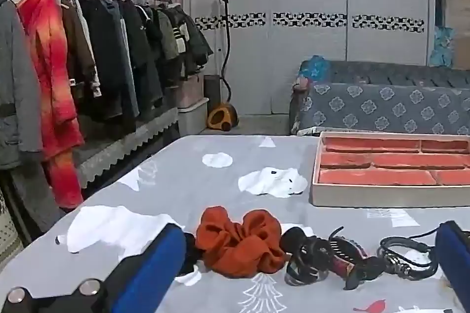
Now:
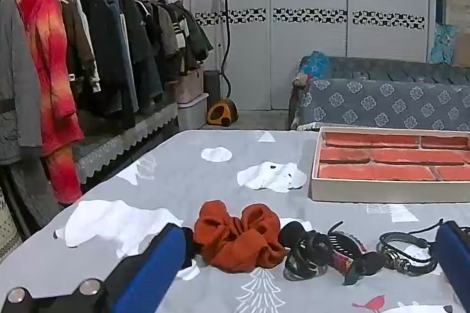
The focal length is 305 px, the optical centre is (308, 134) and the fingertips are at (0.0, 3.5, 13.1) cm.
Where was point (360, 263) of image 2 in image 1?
[361, 268]
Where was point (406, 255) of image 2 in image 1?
[407, 260]
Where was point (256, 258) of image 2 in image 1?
[258, 263]
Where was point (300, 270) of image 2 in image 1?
[301, 275]
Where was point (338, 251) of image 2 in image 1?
[339, 256]
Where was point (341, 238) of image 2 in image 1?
[342, 243]
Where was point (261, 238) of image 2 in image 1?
[262, 243]
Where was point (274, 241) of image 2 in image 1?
[275, 246]
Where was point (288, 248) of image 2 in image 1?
[289, 253]
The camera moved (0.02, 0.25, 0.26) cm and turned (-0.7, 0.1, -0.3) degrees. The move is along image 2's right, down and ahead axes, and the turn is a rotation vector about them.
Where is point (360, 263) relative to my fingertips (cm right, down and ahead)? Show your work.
Match in image 1: (361, 268)
Lens distortion: too large to triangulate
Depth by eye ~ 26.5 cm
Right of the camera ~ 4.9 cm
Down from the camera ~ 12.2 cm
From the fingertips = (right, down, depth) - fingertips = (4.9, 12.2, 26.5) - (0.0, 3.5, 13.1) = (4.9, 8.7, 13.4) cm
Between the fingers? no
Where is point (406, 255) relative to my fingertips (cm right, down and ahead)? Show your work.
Match in image 1: (407, 260)
Lens distortion: too large to triangulate
Depth by eye ~ 27.2 cm
Right of the camera ~ 9.7 cm
Down from the camera ~ 12.0 cm
From the fingertips = (right, down, depth) - fingertips = (9.7, 12.0, 27.2) - (0.0, 3.5, 13.1) = (9.7, 8.5, 14.1) cm
Between the fingers? no
